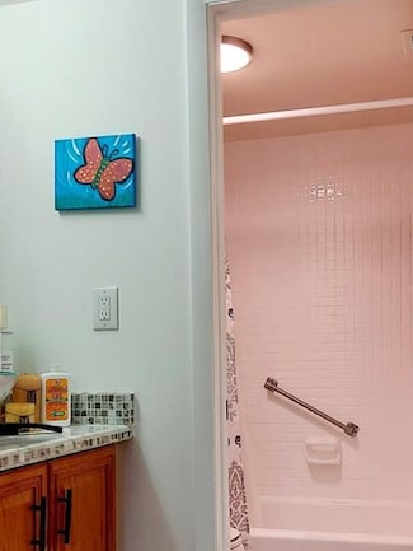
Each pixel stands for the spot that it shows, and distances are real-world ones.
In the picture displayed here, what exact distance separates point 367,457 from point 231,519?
86 cm

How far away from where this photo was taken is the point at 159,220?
2149 mm

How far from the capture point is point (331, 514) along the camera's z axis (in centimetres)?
340

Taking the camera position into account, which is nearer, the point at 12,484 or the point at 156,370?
the point at 12,484

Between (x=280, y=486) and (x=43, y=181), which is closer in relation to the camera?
(x=43, y=181)

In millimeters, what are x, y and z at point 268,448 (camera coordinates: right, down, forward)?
(295, 820, 3526)

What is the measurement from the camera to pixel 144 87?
220 cm

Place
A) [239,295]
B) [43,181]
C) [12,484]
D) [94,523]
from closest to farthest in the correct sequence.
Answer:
[12,484]
[94,523]
[43,181]
[239,295]

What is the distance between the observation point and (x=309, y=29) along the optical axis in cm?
251

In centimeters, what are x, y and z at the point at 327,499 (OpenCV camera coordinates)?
(56, 104, 343)

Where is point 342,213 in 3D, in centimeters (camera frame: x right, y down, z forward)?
(63, -28, 355)

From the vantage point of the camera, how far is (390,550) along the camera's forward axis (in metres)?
2.59

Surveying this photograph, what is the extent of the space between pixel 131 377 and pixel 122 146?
2.12 ft

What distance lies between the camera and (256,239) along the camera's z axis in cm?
367

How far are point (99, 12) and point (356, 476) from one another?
2263 millimetres

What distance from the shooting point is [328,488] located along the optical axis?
136 inches

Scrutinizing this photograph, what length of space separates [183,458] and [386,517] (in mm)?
1671

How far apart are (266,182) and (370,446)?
1.33 metres

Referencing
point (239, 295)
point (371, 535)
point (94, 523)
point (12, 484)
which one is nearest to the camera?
point (12, 484)

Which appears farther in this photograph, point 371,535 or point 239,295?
point 239,295

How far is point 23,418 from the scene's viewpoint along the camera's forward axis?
2003mm

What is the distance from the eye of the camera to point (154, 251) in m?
2.14

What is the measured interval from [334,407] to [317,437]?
6.3 inches
